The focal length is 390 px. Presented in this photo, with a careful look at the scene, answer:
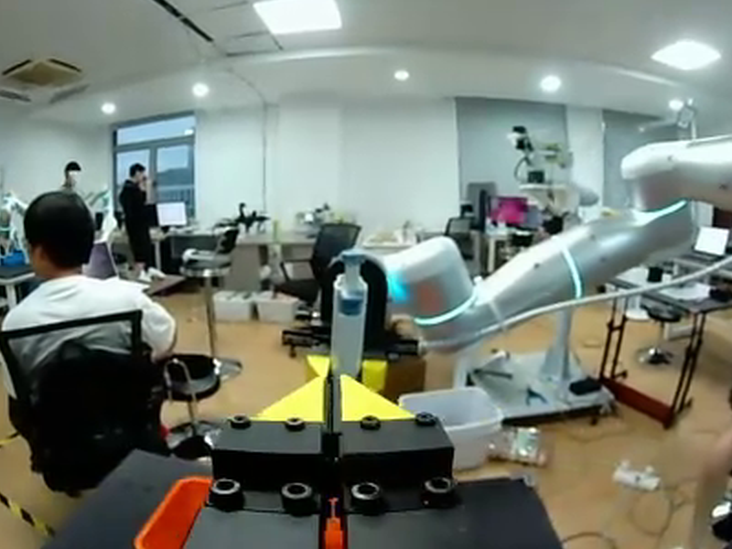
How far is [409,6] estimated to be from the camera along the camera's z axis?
244.7cm

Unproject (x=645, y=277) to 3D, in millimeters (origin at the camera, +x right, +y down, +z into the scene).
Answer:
(1739, 68, 1964)

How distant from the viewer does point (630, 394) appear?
1.89 metres

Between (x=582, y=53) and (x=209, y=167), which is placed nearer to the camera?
(x=582, y=53)

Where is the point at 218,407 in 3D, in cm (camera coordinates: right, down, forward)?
(-87.1, 82.7, 215.0)

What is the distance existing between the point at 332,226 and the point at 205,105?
302.0 centimetres

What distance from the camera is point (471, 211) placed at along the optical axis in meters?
5.11

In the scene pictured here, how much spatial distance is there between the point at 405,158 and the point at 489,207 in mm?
1300

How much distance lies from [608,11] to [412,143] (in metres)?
3.17

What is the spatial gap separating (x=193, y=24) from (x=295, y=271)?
7.576 feet

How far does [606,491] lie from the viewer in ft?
4.17

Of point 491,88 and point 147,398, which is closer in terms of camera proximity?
point 147,398

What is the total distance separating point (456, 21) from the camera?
2.69 meters

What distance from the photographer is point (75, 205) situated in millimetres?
811

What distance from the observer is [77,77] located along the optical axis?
280.6cm

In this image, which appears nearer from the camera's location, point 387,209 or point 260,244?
point 260,244

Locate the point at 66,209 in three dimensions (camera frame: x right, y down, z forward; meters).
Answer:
(-0.776, -0.151, 0.783)

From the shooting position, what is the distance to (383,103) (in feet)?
15.86

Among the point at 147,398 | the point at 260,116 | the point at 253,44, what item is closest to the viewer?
the point at 147,398

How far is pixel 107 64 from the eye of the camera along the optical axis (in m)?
2.74

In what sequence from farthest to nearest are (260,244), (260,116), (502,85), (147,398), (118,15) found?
(260,116) > (502,85) > (260,244) > (118,15) > (147,398)

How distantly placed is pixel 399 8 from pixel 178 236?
3.91 m

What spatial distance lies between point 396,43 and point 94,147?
484.4cm
